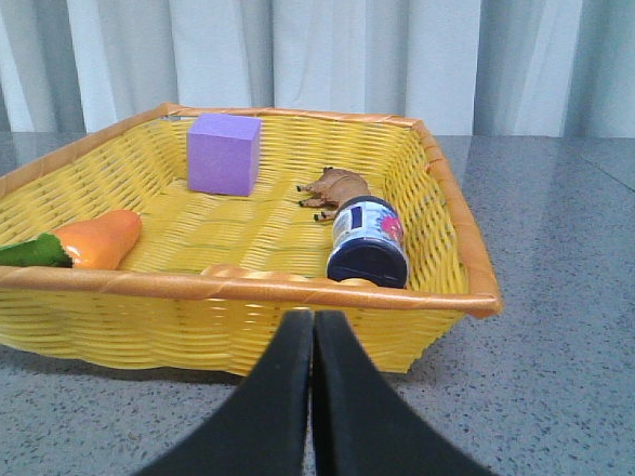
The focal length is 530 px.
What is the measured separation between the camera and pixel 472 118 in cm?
73.7

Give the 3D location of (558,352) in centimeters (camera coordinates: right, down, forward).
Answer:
(13.7, 6.5, 31.0)

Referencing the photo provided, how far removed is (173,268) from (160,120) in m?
0.23

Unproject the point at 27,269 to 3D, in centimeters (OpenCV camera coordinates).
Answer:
(-12.1, 1.3, 22.4)

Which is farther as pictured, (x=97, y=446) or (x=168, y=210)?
(x=168, y=210)

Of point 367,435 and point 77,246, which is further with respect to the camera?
point 77,246

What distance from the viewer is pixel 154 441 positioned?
24.4cm

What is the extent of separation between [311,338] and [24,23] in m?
0.77

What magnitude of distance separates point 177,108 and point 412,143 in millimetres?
251

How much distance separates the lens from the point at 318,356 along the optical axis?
0.09 meters

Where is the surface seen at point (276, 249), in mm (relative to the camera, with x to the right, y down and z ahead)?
(-31, 9, 405)

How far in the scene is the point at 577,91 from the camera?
2.439 ft

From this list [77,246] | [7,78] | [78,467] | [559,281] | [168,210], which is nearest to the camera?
[78,467]

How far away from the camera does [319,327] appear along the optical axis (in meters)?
0.10

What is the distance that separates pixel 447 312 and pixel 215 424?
16.4 centimetres

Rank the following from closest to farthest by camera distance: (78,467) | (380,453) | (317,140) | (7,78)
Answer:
(380,453), (78,467), (317,140), (7,78)

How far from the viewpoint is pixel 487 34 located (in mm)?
707

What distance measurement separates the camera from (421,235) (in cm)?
35.3

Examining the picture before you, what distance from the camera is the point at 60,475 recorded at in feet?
0.74

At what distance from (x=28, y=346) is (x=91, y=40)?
569 mm

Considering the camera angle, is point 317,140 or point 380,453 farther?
point 317,140

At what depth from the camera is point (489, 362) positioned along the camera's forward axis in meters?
0.30

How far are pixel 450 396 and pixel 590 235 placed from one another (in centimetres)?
25.6
